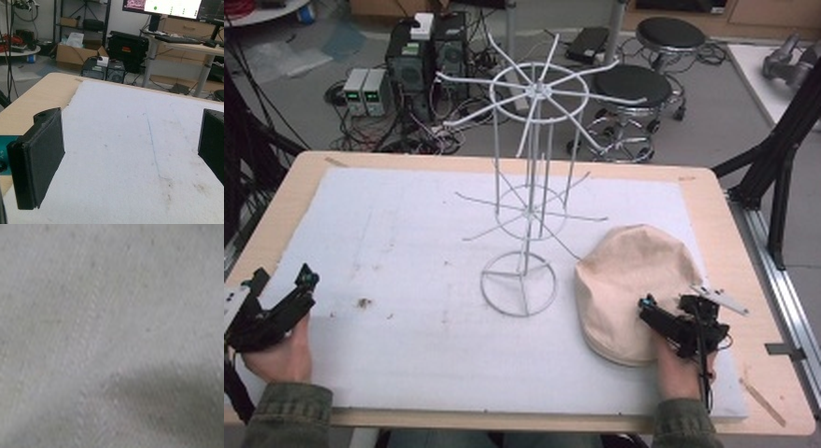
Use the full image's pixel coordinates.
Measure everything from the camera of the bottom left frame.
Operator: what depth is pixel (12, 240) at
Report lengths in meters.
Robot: 0.128
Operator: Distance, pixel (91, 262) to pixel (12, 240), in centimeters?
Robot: 2.4
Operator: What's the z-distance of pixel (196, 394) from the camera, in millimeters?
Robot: 79
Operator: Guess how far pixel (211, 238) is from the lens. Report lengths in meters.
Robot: 0.110
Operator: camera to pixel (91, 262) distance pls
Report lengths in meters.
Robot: 0.118
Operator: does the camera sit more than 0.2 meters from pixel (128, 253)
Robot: No
